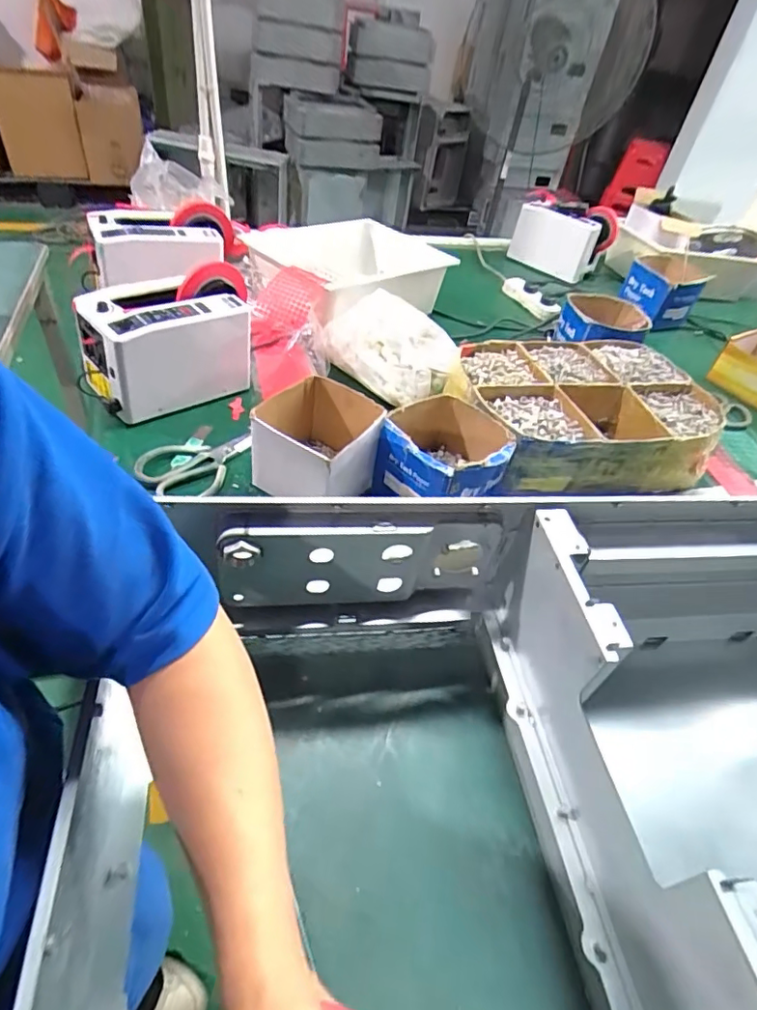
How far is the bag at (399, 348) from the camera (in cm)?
92.7
